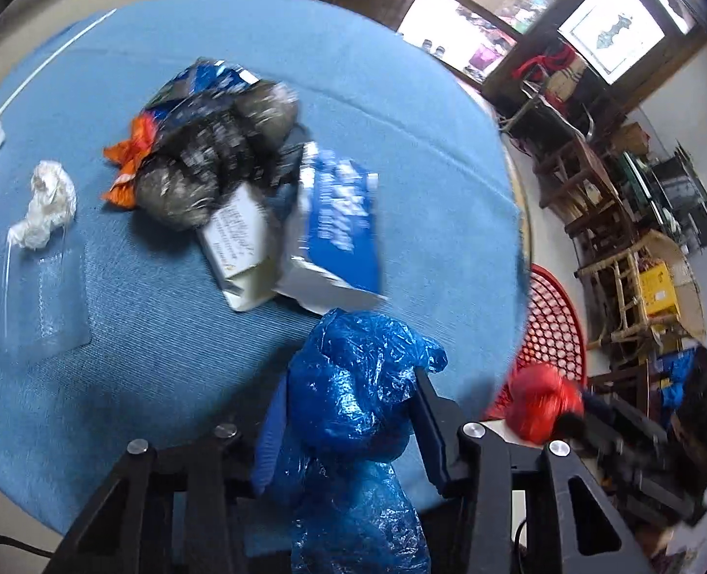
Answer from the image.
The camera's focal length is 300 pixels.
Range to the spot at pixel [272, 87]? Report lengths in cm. 13.9 cm
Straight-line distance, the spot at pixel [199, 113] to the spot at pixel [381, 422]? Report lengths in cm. 17.5 cm
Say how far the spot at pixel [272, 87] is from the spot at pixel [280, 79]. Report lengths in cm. 15.7 cm
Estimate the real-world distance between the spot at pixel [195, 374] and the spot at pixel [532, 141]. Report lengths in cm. 286.8 cm
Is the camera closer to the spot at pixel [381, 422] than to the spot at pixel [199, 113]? yes
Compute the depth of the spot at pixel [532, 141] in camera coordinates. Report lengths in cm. 206.3 cm
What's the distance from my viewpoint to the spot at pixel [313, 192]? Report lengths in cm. 14.5 cm
